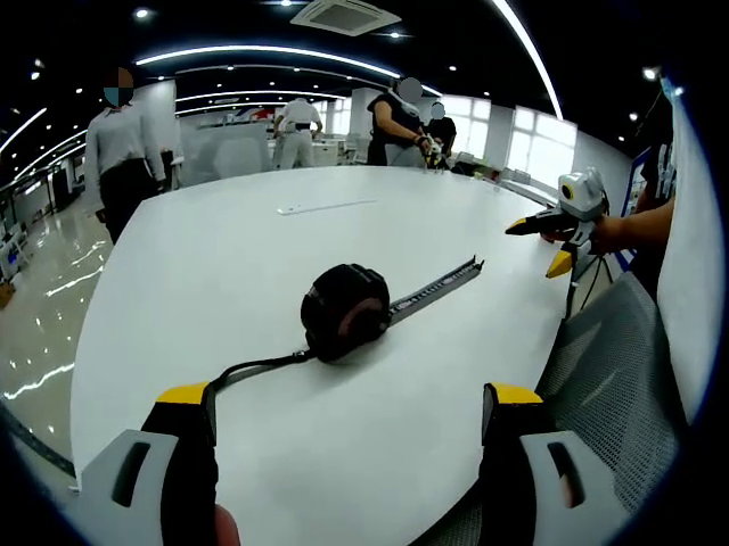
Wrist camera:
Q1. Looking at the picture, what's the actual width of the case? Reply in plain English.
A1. Just about 8.5 centimetres.

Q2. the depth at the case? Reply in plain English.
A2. It's roughly 19.6 centimetres from the lens.

